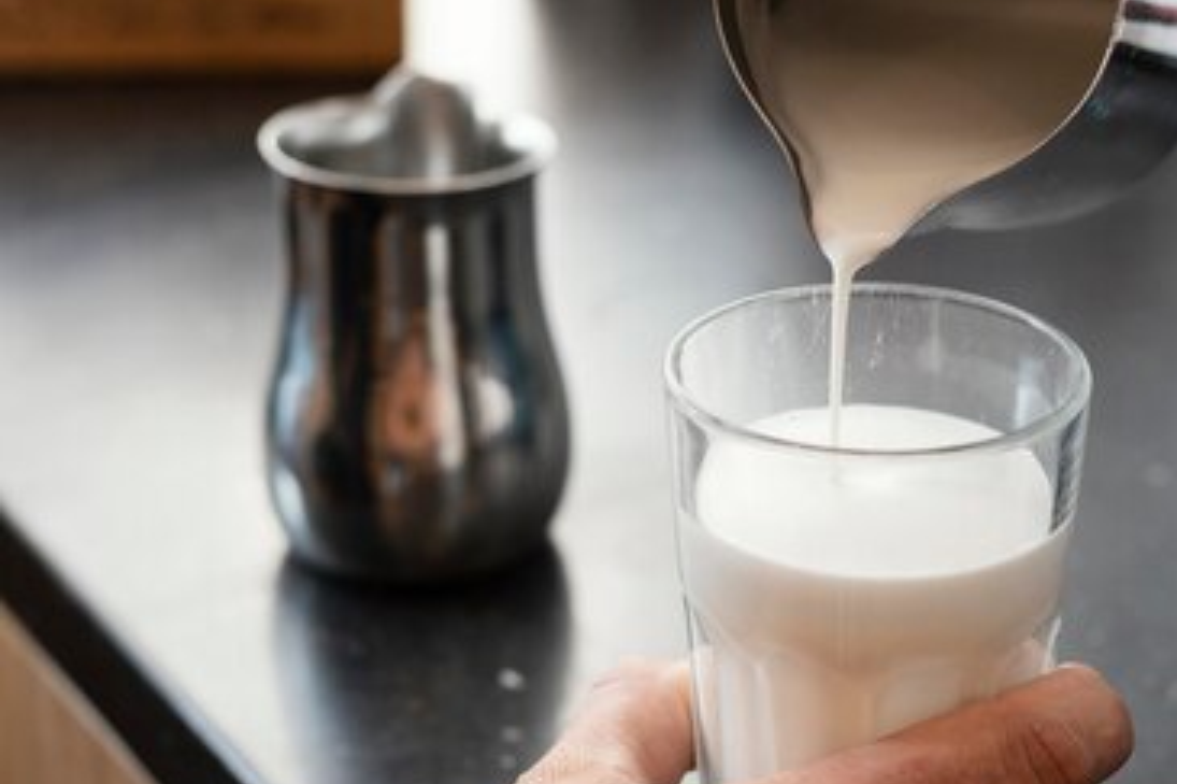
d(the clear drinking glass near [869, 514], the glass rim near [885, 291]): 7 cm
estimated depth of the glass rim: 85 cm
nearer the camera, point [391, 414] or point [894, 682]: Point [894, 682]
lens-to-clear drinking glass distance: 79 cm
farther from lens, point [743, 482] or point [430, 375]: Point [430, 375]
